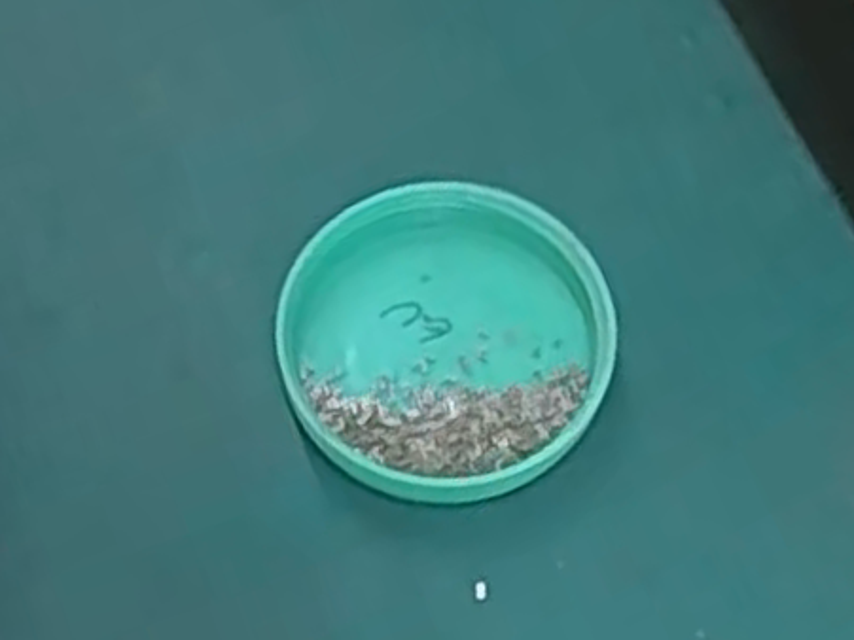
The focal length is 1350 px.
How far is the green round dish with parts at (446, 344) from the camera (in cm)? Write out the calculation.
Edge pixels: (273, 342), (618, 342)
True span ≈ 6.9 cm
Span in the image = 618 - 273 = 345 px
Depth = focal length × true span / span in the image = 1350 × 6.9 / 345 = 27.0 cm
